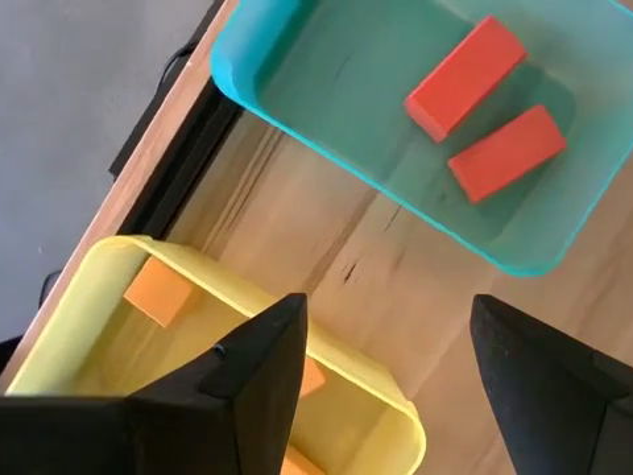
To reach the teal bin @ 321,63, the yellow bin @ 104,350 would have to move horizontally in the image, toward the right.
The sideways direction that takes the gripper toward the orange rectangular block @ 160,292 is left.
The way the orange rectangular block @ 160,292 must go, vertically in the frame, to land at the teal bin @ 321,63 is up.
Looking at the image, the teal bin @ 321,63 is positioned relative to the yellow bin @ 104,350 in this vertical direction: up.
